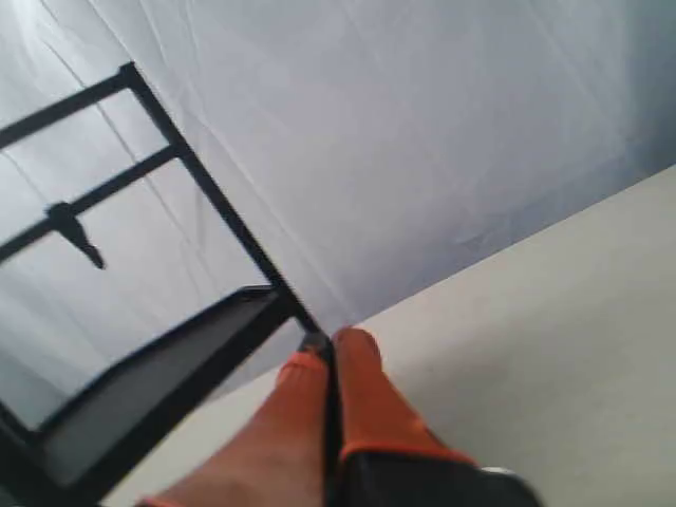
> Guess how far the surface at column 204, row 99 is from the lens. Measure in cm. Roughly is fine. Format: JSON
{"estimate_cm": 68}
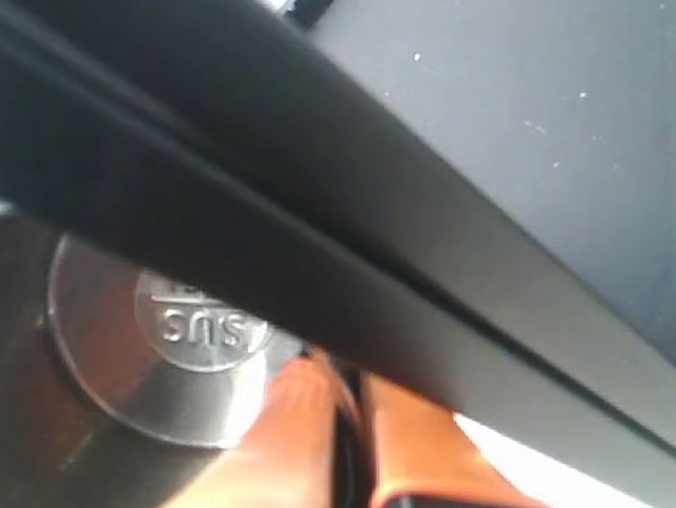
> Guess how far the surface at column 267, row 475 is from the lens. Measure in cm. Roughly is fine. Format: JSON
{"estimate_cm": 8}
